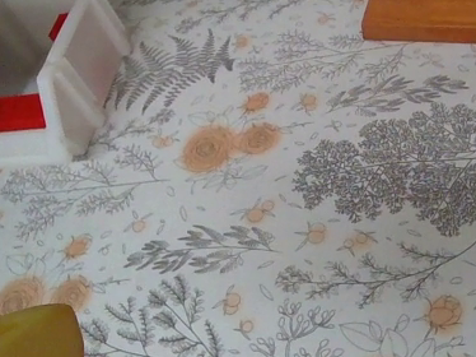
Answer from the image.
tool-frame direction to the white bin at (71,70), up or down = down
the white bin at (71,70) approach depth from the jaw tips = 31 cm
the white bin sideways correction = left: 19 cm
